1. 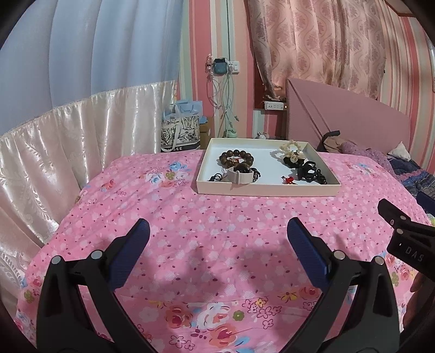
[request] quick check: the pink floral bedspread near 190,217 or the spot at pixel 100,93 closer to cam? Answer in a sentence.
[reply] In the comparison between the pink floral bedspread near 190,217 and the spot at pixel 100,93, the closer to the camera is the pink floral bedspread near 190,217.
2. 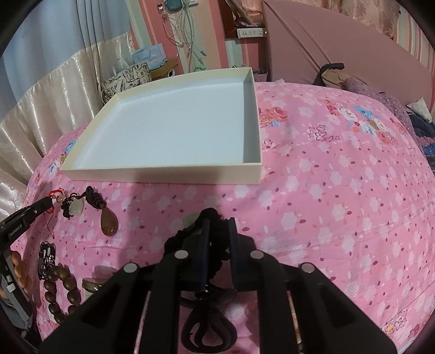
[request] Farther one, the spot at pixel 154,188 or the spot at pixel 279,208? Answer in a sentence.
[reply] Comparing the spot at pixel 279,208 and the spot at pixel 154,188, the more distant object is the spot at pixel 154,188.
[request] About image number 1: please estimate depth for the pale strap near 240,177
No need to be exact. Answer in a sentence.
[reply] Relative to the camera, the pale strap near 240,177 sits at a depth of 0.32 m.
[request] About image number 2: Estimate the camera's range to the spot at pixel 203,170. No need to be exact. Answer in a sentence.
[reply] Measured from the camera, the spot at pixel 203,170 is 0.15 m away.
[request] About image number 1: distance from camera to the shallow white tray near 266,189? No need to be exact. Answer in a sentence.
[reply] The camera is separated from the shallow white tray near 266,189 by 0.33 m.
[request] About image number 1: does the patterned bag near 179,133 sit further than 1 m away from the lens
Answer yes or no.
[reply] No.
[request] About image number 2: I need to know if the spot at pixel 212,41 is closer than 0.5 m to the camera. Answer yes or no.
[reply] No.
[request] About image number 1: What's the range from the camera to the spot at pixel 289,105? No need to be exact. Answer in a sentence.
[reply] From the lens, the spot at pixel 289,105 is about 1.03 m away.
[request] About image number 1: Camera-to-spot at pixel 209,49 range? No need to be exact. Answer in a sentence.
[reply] In camera coordinates, the spot at pixel 209,49 has a depth of 0.94 m.
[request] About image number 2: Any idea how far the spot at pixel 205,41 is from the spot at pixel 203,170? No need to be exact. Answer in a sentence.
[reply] The Euclidean distance from the spot at pixel 205,41 to the spot at pixel 203,170 measures 0.99 m.
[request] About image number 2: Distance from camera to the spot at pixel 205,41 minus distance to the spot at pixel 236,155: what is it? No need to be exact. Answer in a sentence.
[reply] Compared with the spot at pixel 236,155, the spot at pixel 205,41 is farther from the lens by 0.55 m.
